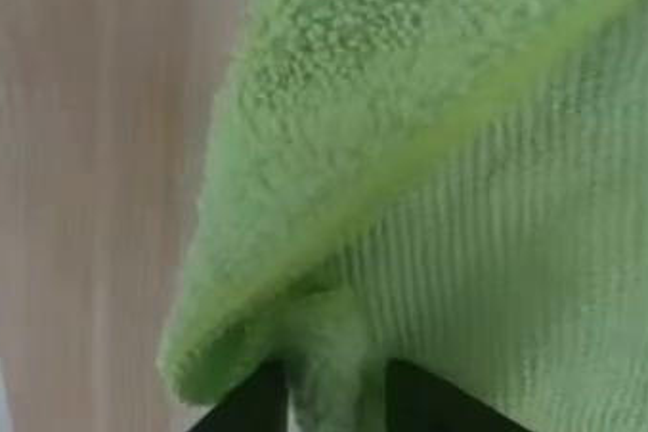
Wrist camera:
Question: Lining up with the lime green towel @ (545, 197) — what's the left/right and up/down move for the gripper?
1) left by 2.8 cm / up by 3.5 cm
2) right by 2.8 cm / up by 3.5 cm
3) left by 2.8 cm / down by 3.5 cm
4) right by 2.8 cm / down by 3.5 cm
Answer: 2) right by 2.8 cm / up by 3.5 cm

